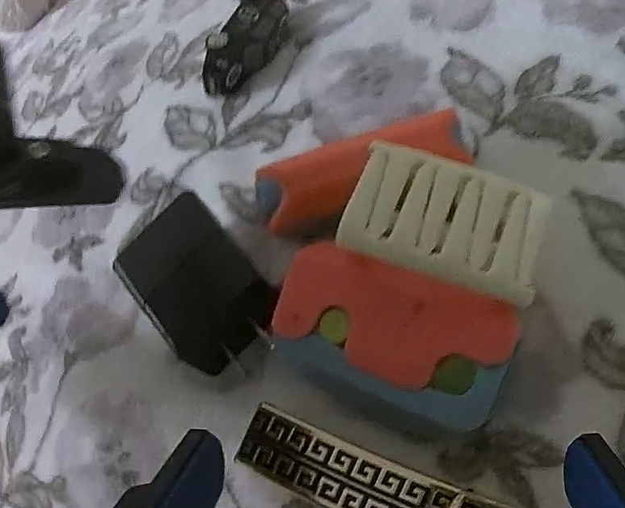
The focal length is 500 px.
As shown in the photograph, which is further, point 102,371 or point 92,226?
point 92,226

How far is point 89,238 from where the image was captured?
23.8 cm

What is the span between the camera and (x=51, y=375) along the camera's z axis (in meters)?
0.203

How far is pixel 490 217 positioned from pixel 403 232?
0.074 feet

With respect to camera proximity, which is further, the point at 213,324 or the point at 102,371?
the point at 102,371

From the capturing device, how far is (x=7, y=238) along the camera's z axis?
27.5 cm

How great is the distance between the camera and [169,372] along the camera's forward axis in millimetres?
180

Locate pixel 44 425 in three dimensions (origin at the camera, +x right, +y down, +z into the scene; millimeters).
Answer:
(-123, 72, 191)

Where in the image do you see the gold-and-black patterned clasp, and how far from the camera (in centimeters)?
(382,490), 12.0 centimeters

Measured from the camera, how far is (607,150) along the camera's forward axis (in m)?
0.161

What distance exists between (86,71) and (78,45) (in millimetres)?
71

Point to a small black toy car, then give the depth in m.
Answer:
(249, 38), 0.237 m

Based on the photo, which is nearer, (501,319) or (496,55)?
(501,319)

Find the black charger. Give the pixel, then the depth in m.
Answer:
(196, 287), 0.161 m

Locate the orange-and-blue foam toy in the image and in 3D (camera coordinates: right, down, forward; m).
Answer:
(407,343), at (0.025, 0.024, 0.130)

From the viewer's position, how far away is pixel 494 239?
11.8 centimetres

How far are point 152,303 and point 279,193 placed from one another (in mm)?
57

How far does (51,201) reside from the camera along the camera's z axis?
0.416ft

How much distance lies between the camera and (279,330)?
0.493 ft

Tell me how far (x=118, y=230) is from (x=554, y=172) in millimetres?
195

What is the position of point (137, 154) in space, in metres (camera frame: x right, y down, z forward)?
(-0.097, -0.055, 0.258)
